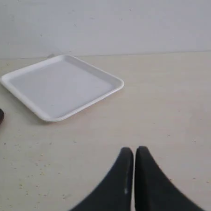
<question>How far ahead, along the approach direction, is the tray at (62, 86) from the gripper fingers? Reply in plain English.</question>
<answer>To be level with the tray at (62, 86), the gripper must still advance 41.1 cm.</answer>
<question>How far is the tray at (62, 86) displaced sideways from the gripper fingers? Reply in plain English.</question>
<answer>The side-to-side move that centers the gripper on the tray at (62, 86) is 16.4 cm left.</answer>
